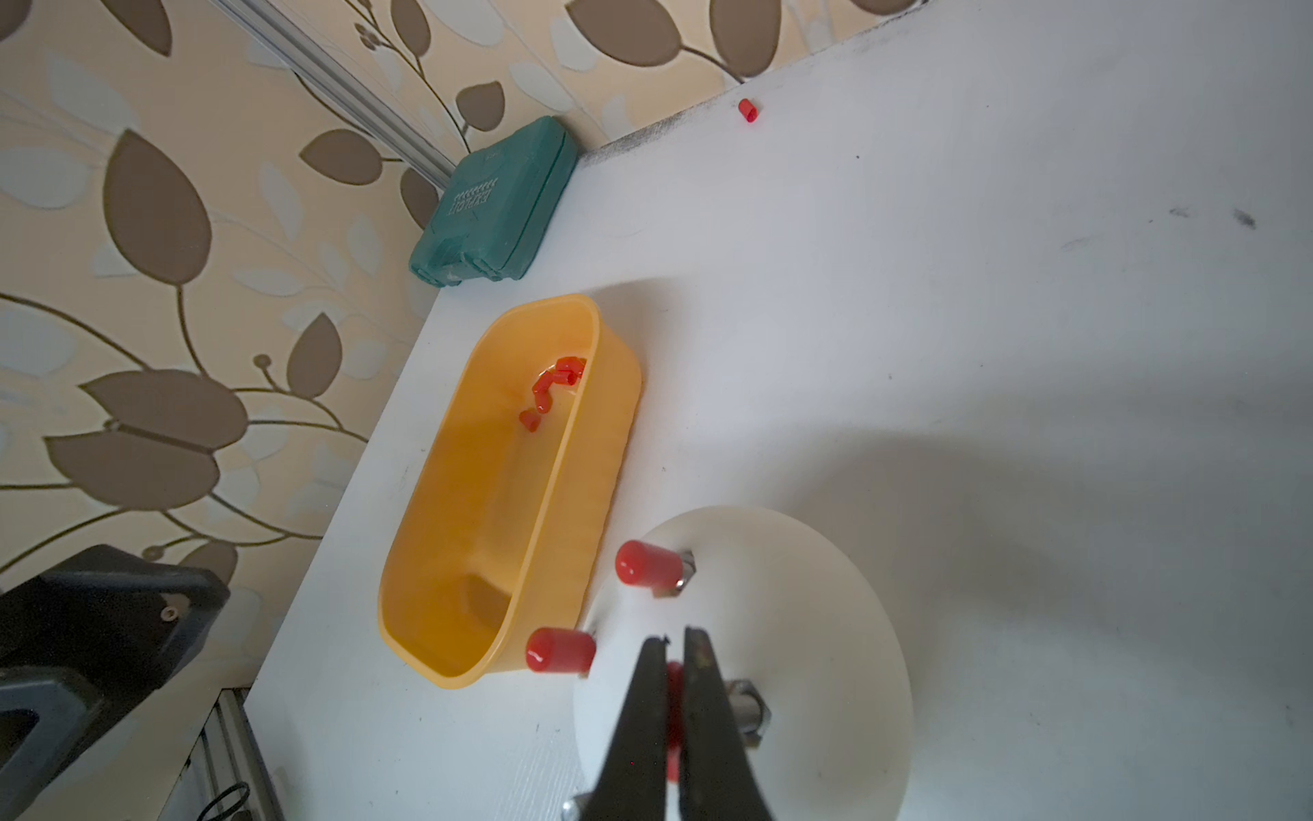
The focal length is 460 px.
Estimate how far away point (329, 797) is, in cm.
39.3
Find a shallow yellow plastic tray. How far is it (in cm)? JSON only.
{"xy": [494, 545], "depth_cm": 38.9}
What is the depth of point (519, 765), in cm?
29.1
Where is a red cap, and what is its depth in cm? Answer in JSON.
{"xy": [558, 651], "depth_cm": 13.9}
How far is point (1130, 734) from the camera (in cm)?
15.3
